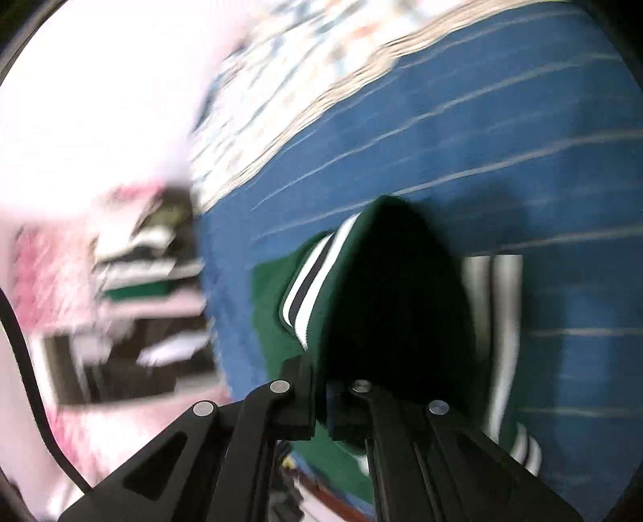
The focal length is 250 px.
Of the point at (181, 205) and the point at (511, 213), the shallower in depth is the point at (511, 213).
As for the point at (396, 121) and the point at (333, 157), the farther away is the point at (333, 157).
Looking through the camera, the point at (234, 202) is about 65.5 cm away.
